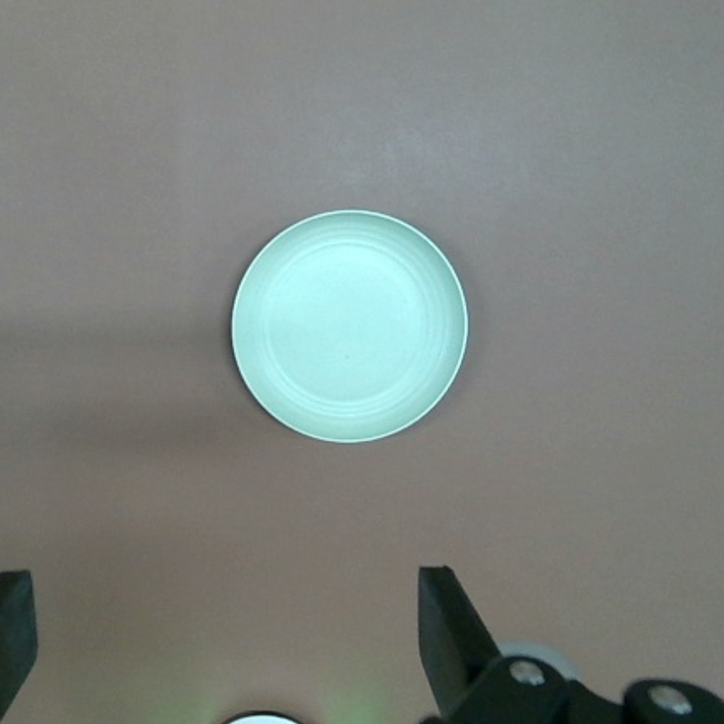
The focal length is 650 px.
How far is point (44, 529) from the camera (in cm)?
69.6
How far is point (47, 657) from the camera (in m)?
0.723
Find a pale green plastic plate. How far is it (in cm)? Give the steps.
Pixel: (351, 315)
Opposite edges: (233, 326), (467, 326)
Apparent size = 467 − 233 = 234 px
Actual size ≈ 22.3 cm
Distance = focal length × actual size ÷ apparent size = 650 × 22.3 ÷ 234 = 61.9 cm
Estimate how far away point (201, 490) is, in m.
0.679
